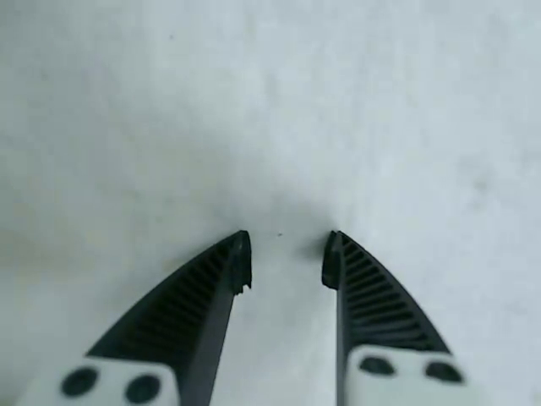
> What distance is the point at (x=262, y=41) from the camera at?
0.109 m
> How far off is the point at (x=370, y=225) from whoever took this picture?
0.128 m
> Range to the point at (x=335, y=255)?
0.111 m
> I want to know how far the point at (x=239, y=211) is from the camera.
0.122 m
> Estimate depth: the point at (x=184, y=243).
0.122 m
> How far from the camera would you say the point at (x=134, y=240) is?
0.121 m
> Measure the straight-line distance from the point at (x=435, y=74) to the point at (x=370, y=225).
0.051 m
